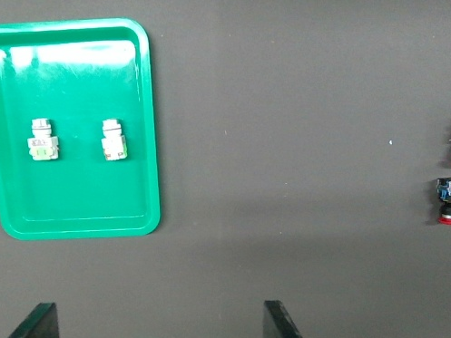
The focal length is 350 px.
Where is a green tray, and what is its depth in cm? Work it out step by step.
Position in the image: (77, 74)
Edge pixels: (57, 22), (72, 237)
Size in the image = √((72 - 57)² + (237 - 22)²) = 216 px
Actual size ≈ 33.1 cm
Depth = focal length × actual size / size in the image = 350 × 33.1 / 216 = 53.6 cm
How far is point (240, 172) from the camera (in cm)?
57.8
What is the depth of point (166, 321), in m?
0.65
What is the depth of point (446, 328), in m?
0.64
